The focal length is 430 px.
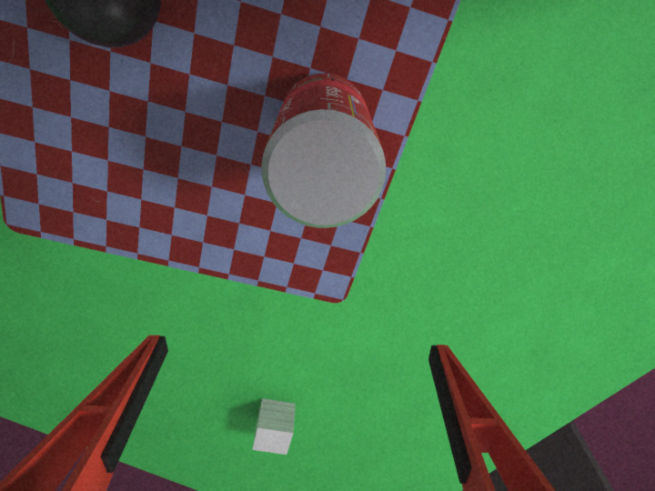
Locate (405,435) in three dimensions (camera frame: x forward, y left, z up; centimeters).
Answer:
(52.4, -9.6, -23.3)

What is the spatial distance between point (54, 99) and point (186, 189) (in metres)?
0.11

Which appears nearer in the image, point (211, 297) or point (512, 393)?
point (211, 297)

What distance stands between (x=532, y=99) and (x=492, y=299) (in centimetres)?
19.0

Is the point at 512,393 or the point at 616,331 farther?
the point at 512,393

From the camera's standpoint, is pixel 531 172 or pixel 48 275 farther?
pixel 48 275

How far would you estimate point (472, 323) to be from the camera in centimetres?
43.3

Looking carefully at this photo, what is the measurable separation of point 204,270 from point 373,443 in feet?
1.02

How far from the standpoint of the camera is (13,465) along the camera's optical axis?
1.79 metres

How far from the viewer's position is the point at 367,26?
0.30m

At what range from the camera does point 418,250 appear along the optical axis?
389mm

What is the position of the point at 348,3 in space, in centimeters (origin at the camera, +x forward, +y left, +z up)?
(28.9, -1.5, 16.5)

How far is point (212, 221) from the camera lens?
0.37m

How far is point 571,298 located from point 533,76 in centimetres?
22.3

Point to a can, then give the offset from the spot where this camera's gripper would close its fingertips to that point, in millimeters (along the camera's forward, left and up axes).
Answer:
(324, 154), offset (81, -8, 79)

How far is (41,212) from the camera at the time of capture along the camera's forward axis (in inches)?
14.48

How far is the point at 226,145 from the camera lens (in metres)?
0.34

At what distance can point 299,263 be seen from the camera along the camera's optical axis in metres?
0.40

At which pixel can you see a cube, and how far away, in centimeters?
(274, 426), 46.1 centimeters
